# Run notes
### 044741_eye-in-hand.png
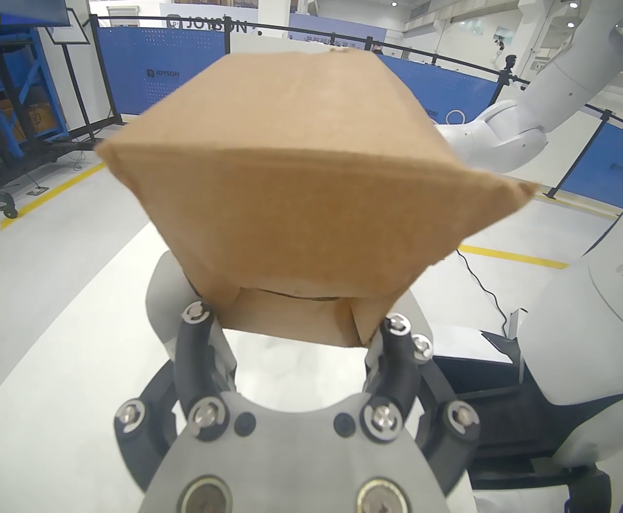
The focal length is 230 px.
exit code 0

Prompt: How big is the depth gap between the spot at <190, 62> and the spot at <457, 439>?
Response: Looks like 237 centimetres.

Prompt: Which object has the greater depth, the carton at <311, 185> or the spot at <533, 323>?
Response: Probably the spot at <533, 323>.

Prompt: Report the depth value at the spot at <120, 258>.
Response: Looks like 43 centimetres.

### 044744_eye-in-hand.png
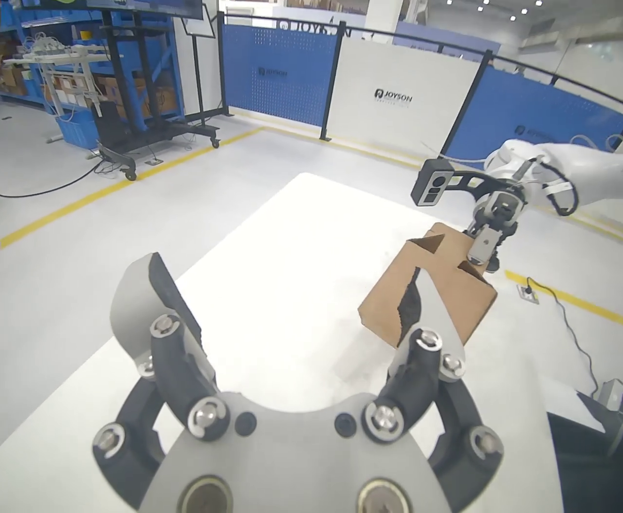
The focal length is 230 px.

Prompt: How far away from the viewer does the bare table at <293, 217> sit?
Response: About 55 centimetres from the camera.

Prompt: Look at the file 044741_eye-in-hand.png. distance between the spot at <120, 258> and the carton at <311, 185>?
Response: roughly 52 centimetres

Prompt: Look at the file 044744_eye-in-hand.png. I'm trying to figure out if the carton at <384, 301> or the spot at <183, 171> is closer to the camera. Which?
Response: Closer: the carton at <384, 301>

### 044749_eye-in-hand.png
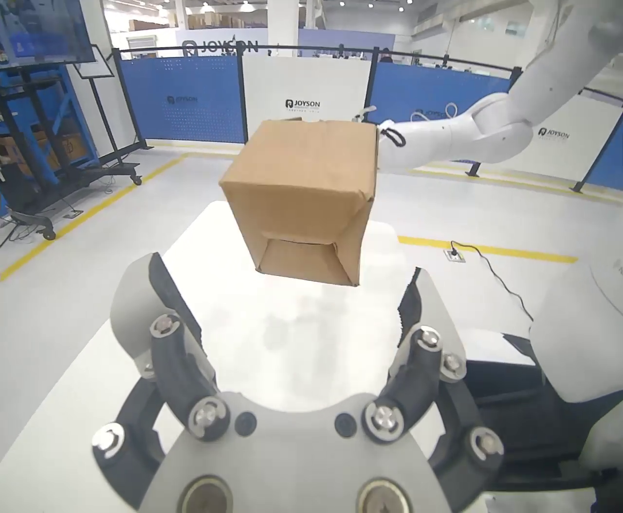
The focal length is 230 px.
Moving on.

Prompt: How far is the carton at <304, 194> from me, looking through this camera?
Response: It's 12 centimetres away.

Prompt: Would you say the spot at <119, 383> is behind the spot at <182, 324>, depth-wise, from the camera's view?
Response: Yes

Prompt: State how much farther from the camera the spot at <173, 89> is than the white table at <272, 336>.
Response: by 229 centimetres

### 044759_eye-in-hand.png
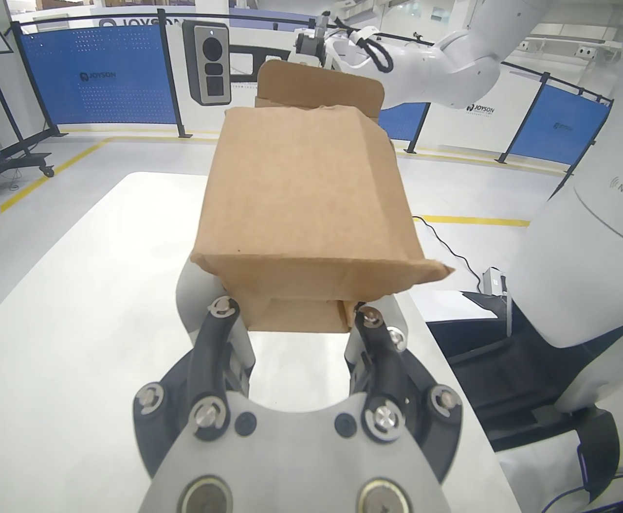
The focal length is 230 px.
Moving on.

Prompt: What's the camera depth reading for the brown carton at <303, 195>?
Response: About 8 centimetres.

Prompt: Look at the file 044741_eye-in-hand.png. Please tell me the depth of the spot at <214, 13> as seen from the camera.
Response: About 281 centimetres.

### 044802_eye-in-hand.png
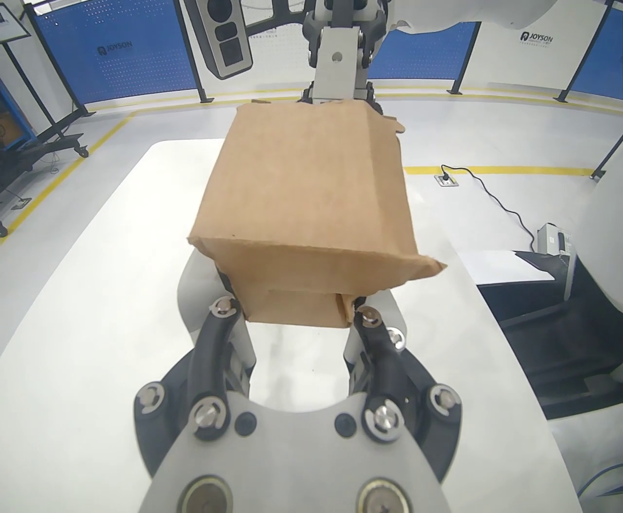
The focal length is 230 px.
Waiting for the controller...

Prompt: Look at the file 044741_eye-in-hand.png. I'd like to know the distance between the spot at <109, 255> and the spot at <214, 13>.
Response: About 359 centimetres, straight-line.

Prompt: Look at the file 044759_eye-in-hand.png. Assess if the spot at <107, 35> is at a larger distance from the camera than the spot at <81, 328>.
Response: Yes

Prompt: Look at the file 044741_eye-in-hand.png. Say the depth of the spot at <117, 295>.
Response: Maybe 37 centimetres.

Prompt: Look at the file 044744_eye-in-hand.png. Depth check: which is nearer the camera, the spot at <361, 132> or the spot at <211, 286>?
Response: The spot at <211, 286> is closer.

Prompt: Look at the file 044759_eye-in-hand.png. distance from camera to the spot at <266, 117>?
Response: Depth: 10 centimetres.

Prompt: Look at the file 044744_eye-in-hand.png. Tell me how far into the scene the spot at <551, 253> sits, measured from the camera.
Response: The camera is 174 centimetres from the spot at <551, 253>.

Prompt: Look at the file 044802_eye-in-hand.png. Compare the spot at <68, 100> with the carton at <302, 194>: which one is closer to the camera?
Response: Going with the carton at <302, 194>.

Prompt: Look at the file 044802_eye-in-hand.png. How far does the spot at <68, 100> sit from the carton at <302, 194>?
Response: Straight line: 401 centimetres.

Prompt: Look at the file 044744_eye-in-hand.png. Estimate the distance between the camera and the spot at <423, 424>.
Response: About 27 centimetres from the camera.

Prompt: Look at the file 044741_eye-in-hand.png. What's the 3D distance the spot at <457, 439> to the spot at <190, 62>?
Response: I'd say 350 centimetres.

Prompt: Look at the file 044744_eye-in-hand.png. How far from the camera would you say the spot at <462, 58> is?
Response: 211 centimetres or so.

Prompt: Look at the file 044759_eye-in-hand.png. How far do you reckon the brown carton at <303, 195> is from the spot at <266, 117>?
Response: I get 5 centimetres.

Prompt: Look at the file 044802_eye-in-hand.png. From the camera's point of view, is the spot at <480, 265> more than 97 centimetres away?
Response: No

